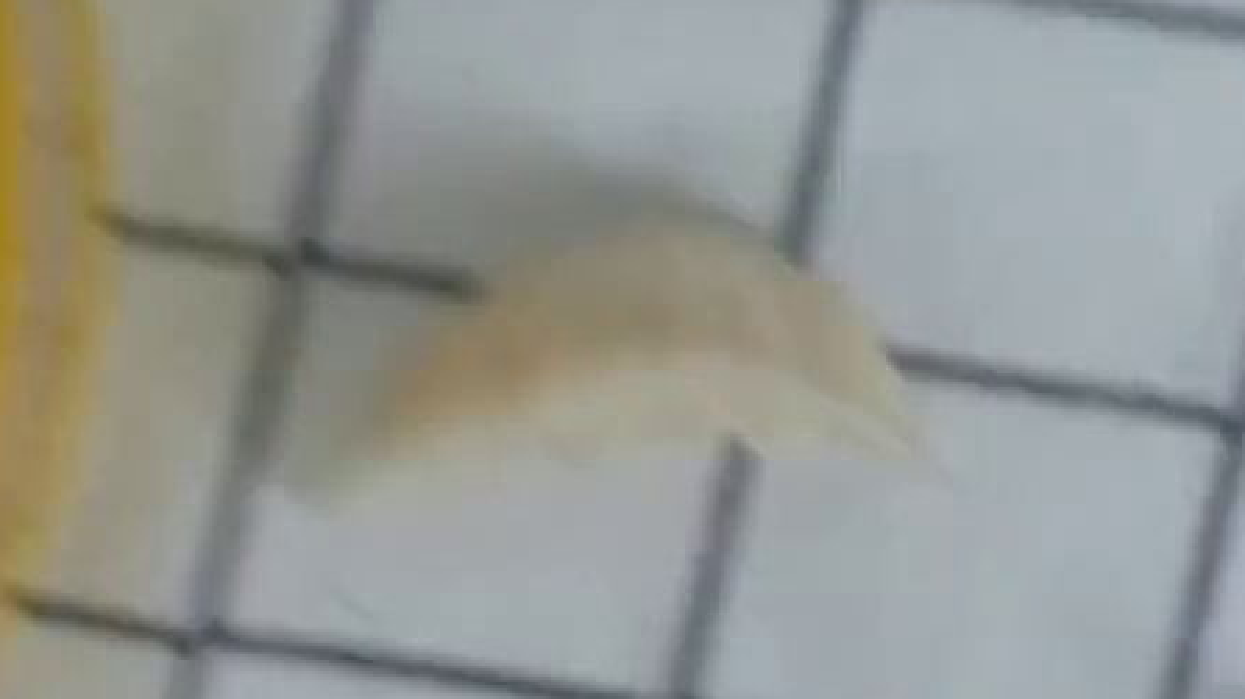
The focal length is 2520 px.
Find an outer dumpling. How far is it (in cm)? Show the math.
Pixel: (653, 338)
Endpoints: (608, 239), (621, 448)
Size in pixels = sqrt((621 - 608)^2 + (448 - 239)^2) = 209 px
Actual size ≈ 2.0 cm
Depth = focal length * actual size / size in pixels = 2520 * 2.0 / 209 = 24.1 cm
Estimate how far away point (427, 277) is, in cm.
24.5
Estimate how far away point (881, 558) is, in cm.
24.7
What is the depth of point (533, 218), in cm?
24.5
